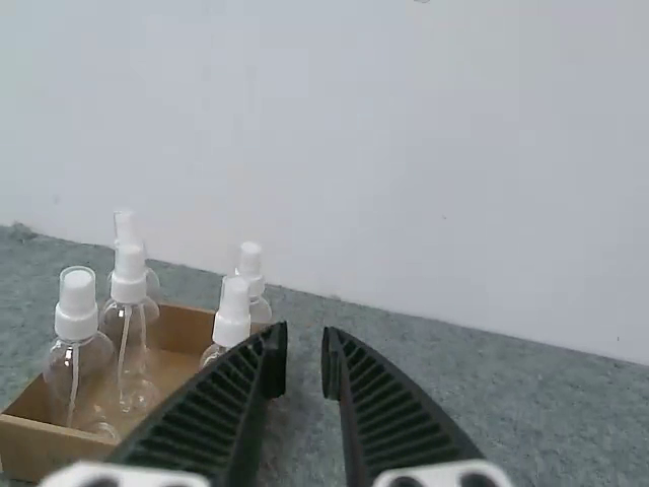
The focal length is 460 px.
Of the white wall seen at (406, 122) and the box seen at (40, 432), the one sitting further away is the white wall.
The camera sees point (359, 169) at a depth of 19.1 inches.
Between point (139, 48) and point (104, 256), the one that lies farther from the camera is point (104, 256).
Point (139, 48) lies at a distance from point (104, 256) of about 9.5 inches.
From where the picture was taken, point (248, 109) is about 19.0 inches away.
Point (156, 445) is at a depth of 3.2 inches.
